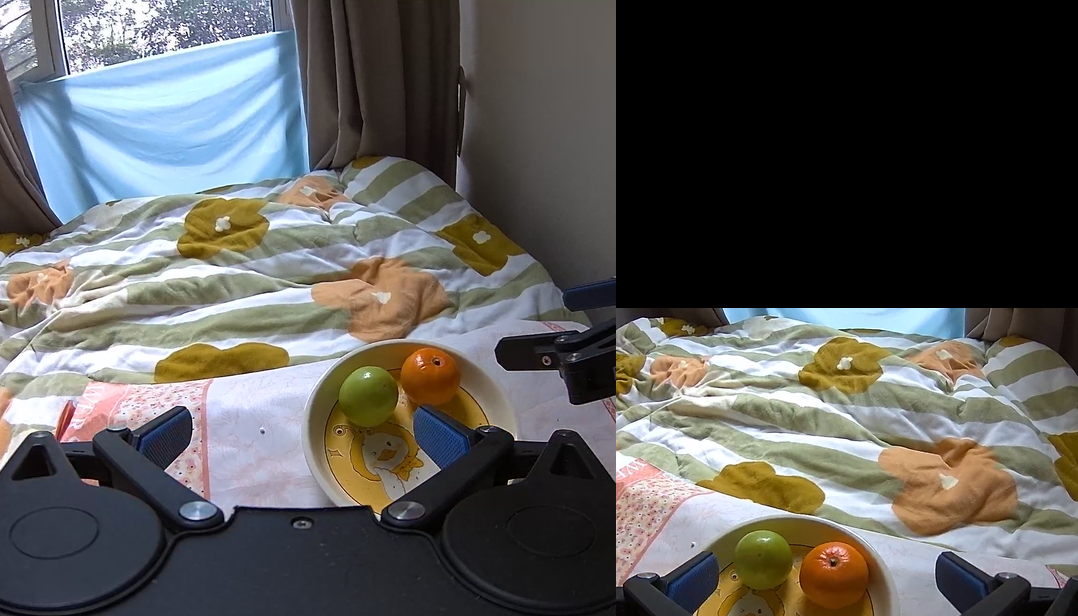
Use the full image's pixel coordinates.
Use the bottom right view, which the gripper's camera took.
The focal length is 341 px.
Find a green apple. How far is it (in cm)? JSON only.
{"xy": [764, 566], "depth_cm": 28.1}
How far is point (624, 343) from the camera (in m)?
1.160
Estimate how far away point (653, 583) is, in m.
0.089
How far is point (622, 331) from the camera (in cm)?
117.1
